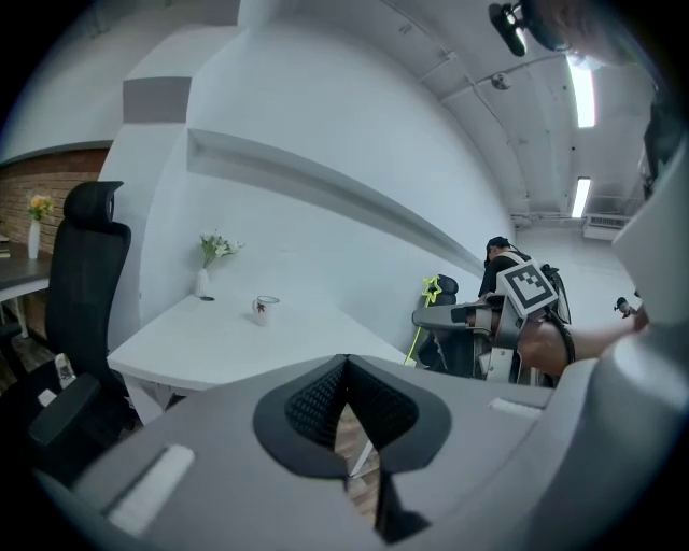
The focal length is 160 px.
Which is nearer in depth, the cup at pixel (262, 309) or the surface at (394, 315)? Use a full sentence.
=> In the comparison between the cup at pixel (262, 309) and the surface at (394, 315), the closer to the camera is the cup at pixel (262, 309).
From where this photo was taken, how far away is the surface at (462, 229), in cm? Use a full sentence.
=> The distance between the lens and the surface at (462, 229) is 131.2 cm.
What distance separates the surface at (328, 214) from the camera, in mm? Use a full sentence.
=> The surface at (328, 214) lies at roughly 893 mm from the camera.
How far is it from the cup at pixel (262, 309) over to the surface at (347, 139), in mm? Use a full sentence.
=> distance from the cup at pixel (262, 309) to the surface at (347, 139) is roughly 908 mm
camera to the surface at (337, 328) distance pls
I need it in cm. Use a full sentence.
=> Seen from the camera, the surface at (337, 328) lies at a depth of 68.4 cm.
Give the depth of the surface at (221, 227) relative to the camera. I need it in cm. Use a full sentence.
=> In this image, the depth of the surface at (221, 227) is roughly 65.3 cm.
